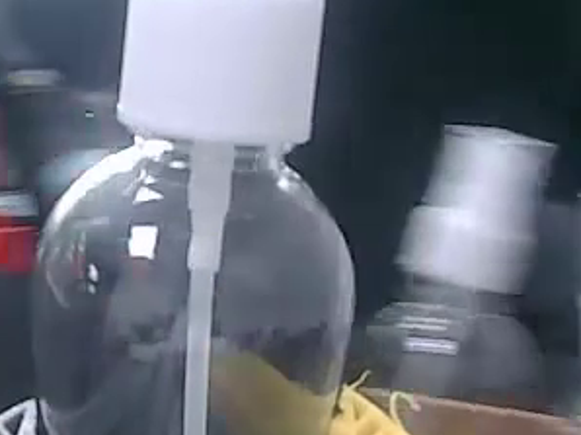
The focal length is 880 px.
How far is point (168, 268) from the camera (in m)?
0.105
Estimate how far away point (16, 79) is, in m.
0.670
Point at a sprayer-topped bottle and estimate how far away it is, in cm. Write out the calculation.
Pixel: (192, 274)
Endpoints: (36, 285), (352, 306)
Apparent span = sqrt((352 - 36)**2 + (306 - 285)**2) = 317 px
Real span ~ 4.1 cm
Depth = focal length * real span / apparent span = 880 * 4.1 / 317 = 11.4 cm
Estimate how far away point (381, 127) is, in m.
0.605
